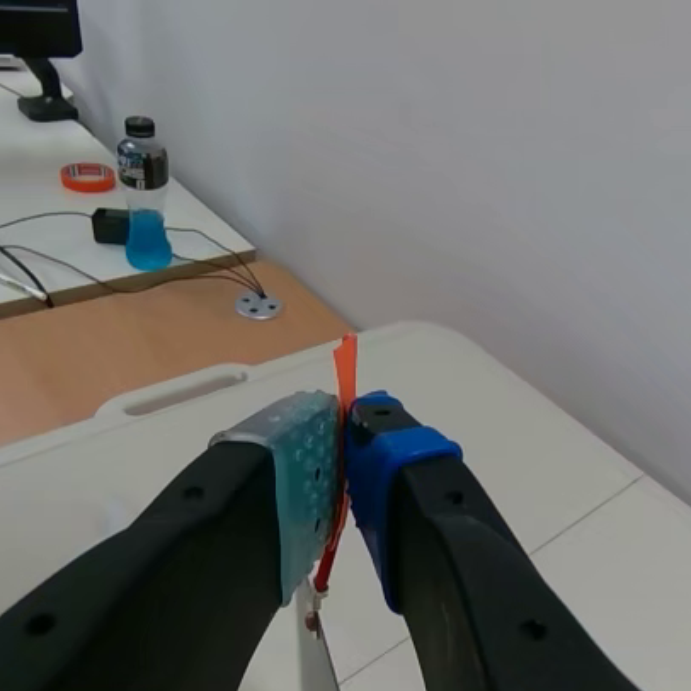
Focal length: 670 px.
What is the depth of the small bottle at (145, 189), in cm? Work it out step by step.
Physical span ~ 22.7 cm
Edge pixels: (138, 116), (153, 270)
Span in pixels = sqrt((153 - 138)**2 + (270 - 116)**2) = 155 px
Distance = focal length * physical span / span in pixels = 670 * 22.7 / 155 = 98.1 cm
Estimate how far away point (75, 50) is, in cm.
122.4
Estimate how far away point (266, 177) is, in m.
1.073
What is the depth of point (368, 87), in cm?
83.5
